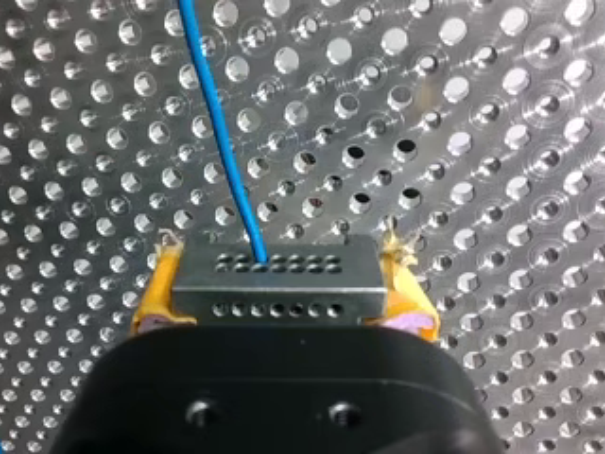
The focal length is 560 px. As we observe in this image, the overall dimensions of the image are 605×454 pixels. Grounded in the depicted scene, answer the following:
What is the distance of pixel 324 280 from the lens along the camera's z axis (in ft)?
0.370

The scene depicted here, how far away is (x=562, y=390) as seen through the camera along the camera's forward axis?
25.6cm

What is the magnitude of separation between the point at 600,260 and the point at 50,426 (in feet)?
0.987

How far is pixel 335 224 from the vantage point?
0.788 feet

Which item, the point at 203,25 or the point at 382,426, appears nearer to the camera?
the point at 382,426

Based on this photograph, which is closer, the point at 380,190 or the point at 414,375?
the point at 414,375

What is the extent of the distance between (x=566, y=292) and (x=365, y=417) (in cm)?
19.1

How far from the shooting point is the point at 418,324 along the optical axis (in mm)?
116

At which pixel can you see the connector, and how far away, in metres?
[275, 299], 0.111 metres

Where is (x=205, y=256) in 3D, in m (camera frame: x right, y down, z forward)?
(-0.021, 0.006, 0.121)

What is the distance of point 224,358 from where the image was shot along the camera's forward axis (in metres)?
0.079

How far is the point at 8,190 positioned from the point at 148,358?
217mm

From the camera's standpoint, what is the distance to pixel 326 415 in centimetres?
7.1

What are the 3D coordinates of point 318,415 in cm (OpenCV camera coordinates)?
(0.2, 2.4, 7.1)

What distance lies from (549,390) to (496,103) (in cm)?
13.3

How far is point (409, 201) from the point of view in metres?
0.232

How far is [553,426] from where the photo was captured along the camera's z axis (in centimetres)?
26.5
